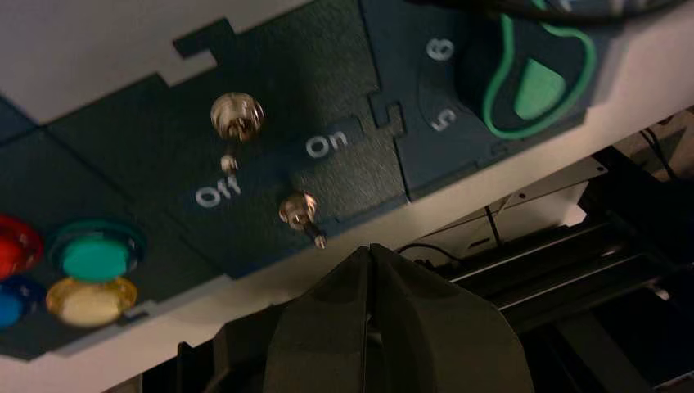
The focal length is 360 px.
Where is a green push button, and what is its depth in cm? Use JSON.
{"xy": [543, 83], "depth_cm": 13.4}
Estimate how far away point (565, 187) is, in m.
0.547
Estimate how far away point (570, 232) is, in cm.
46.3
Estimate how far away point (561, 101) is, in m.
0.142
